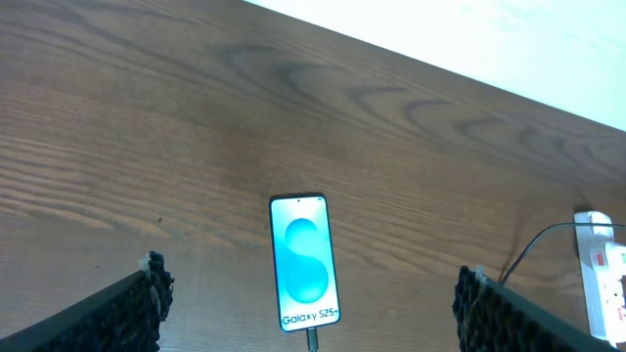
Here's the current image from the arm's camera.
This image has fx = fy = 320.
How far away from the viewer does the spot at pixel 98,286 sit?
About 32.8 centimetres
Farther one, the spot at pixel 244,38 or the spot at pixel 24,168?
The spot at pixel 244,38
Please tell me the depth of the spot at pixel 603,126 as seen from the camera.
About 65.9 centimetres
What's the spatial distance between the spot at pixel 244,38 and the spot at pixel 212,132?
About 15.2 centimetres
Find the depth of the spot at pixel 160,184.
About 37.1 centimetres
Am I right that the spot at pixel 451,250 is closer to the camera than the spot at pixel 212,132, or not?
No
